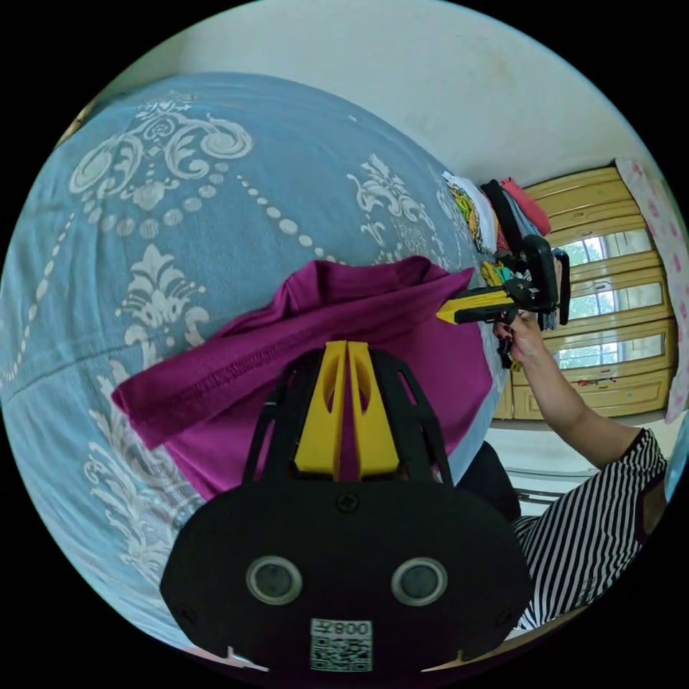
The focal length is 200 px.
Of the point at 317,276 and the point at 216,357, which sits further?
the point at 317,276

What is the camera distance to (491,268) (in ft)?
2.108

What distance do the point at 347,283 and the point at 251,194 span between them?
154mm

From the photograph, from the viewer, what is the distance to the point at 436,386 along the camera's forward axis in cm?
32.6

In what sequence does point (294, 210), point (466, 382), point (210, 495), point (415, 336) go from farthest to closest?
point (466, 382) > point (415, 336) > point (294, 210) > point (210, 495)

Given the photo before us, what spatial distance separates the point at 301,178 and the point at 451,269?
412 mm

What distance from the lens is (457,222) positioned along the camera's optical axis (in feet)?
1.903

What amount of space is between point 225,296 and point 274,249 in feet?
0.239

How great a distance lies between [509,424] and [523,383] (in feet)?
1.563

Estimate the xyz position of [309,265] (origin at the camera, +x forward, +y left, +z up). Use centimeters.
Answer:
(17.1, 3.4, 7.8)

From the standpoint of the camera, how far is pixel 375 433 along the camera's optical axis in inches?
2.86

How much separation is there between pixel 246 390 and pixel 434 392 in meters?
0.292

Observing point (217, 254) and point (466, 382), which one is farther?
point (466, 382)

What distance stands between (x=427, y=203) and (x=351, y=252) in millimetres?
391

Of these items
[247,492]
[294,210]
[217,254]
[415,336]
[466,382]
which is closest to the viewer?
[247,492]

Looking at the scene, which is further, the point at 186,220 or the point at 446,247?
the point at 446,247

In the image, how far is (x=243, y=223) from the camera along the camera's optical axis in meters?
0.169

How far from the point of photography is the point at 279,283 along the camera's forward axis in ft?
0.624

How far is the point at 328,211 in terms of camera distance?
0.236m

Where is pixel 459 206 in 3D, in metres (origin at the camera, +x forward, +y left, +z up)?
(0.647, -0.480, 0.616)

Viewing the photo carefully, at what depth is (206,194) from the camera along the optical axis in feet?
0.466

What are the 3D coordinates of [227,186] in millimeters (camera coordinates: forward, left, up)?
(155, 132, 183)

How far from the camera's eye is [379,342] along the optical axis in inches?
9.56
